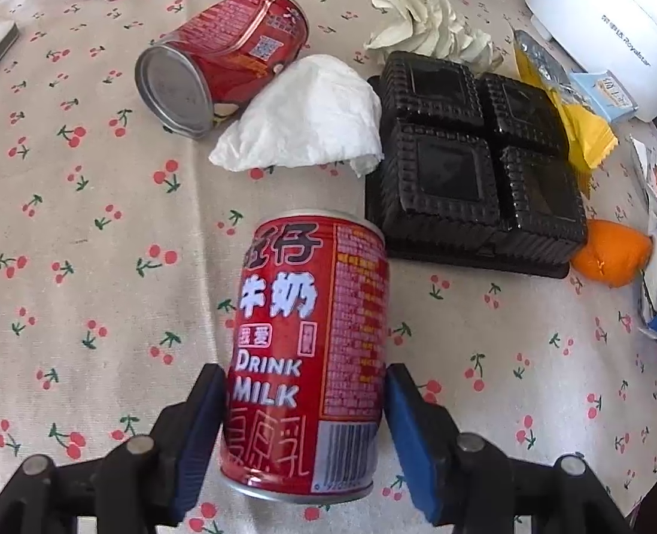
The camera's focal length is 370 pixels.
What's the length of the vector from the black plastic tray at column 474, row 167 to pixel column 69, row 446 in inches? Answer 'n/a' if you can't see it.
roughly 8.2 inches

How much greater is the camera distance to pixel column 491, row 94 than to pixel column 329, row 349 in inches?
Close to 2.7 inches.

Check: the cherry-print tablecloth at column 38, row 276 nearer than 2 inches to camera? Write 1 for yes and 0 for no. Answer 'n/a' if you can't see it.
0

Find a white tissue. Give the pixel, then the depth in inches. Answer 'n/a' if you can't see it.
column 307, row 120, 6.1 inches

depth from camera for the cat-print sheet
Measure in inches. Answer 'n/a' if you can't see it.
n/a

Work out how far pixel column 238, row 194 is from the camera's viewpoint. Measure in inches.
It's about 6.3 inches away.

